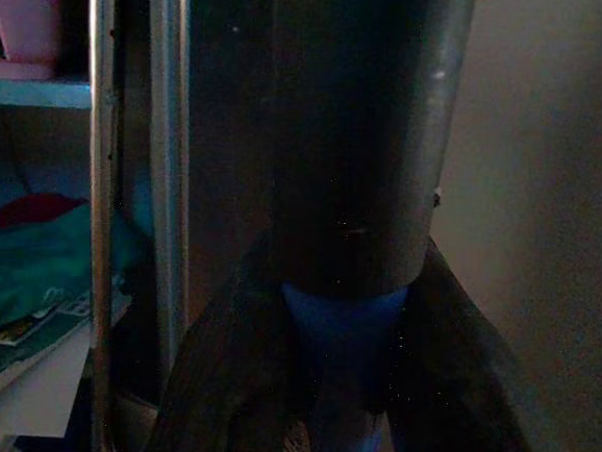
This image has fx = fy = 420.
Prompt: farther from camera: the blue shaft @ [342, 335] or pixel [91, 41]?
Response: pixel [91, 41]

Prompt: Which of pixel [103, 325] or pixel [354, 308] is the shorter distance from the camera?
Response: pixel [354, 308]

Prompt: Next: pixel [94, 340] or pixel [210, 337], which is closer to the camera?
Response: pixel [210, 337]

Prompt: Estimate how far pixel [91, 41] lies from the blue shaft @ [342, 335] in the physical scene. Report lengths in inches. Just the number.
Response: 15.2

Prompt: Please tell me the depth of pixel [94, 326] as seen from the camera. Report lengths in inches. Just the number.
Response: 19.9

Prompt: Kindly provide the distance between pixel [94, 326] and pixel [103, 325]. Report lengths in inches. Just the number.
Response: 0.4

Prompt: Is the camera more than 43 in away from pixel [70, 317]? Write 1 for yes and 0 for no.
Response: 0

